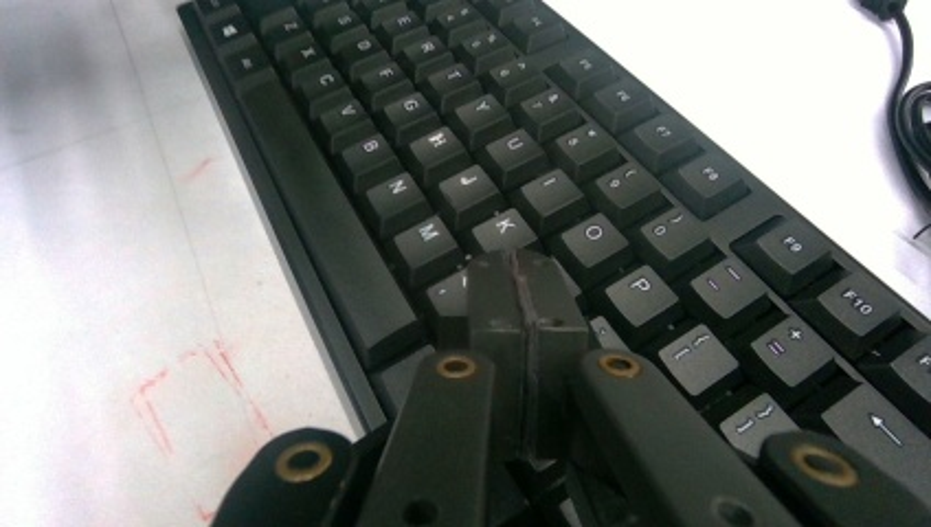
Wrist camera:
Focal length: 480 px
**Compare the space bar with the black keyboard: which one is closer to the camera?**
space bar

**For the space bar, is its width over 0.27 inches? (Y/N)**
Y

